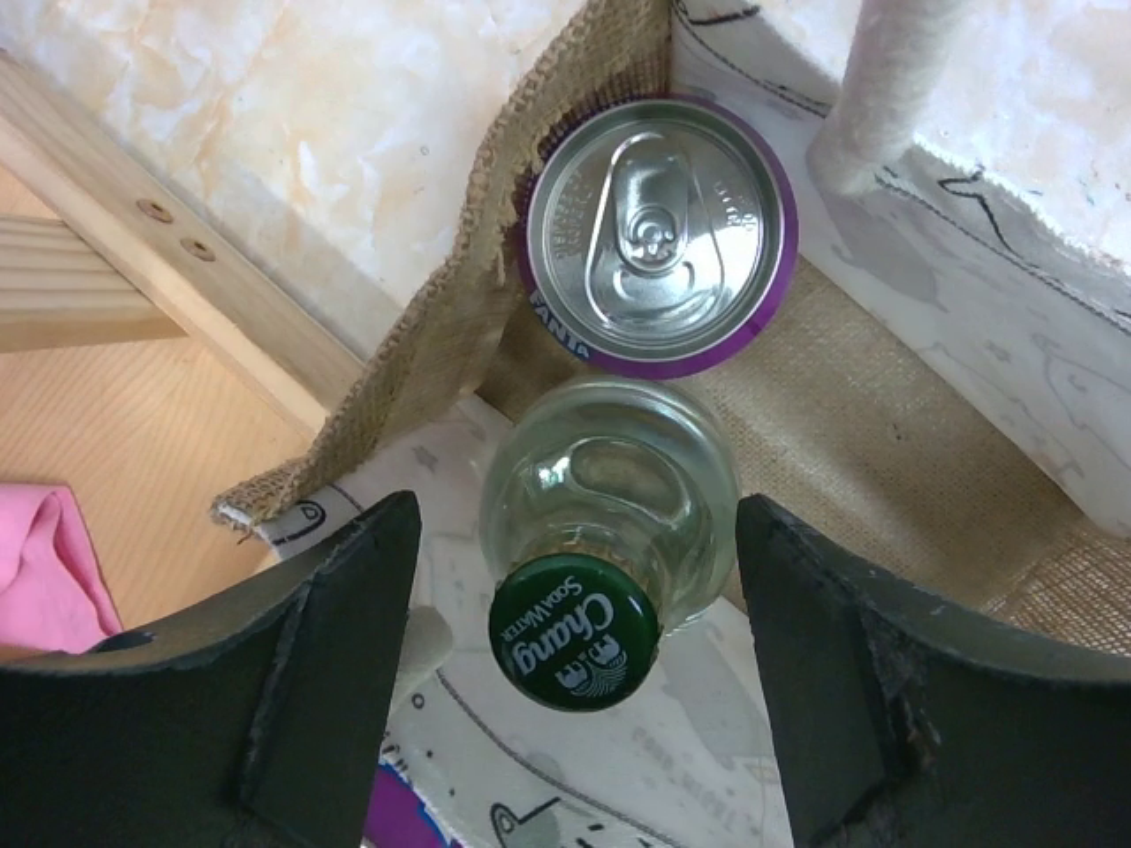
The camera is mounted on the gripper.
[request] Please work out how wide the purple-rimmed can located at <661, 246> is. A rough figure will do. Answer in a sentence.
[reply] For the purple-rimmed can located at <661, 246>, the width is 6 cm.
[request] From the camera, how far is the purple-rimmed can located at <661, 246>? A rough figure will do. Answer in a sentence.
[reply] By my estimate, the purple-rimmed can located at <661, 246> is 15 cm from the camera.
